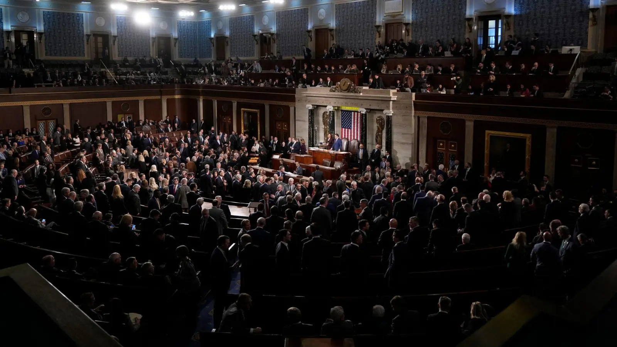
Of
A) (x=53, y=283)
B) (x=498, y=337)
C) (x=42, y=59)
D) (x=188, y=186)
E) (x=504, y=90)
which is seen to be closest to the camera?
(x=498, y=337)

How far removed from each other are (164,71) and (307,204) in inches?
1022

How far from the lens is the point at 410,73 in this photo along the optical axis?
20812mm

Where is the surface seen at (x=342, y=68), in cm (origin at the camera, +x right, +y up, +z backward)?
(158, 492, -2411)

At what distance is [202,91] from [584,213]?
2488 centimetres

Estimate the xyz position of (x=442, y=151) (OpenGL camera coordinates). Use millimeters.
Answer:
(5139, 833, -19703)

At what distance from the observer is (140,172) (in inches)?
769

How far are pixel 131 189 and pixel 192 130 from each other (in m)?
16.8

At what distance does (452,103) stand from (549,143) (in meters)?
3.68

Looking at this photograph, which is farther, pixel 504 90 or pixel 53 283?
pixel 504 90

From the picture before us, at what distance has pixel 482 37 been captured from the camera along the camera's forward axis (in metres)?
22.0

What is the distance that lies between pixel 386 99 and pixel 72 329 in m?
19.3

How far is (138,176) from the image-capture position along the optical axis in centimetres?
1627

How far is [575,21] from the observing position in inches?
752

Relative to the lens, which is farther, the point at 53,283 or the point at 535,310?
the point at 53,283

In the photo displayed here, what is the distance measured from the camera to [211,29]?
36.1m

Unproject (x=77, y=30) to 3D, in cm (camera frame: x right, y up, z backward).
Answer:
(-1432, 885, -3191)

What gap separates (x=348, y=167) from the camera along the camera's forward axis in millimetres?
21109

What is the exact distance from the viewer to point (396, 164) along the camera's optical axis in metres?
20.8

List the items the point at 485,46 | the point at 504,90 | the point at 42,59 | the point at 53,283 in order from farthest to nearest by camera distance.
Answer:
the point at 42,59
the point at 485,46
the point at 504,90
the point at 53,283

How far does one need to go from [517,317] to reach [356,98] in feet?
66.8

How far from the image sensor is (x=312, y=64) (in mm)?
26641

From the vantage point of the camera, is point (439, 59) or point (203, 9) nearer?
point (439, 59)
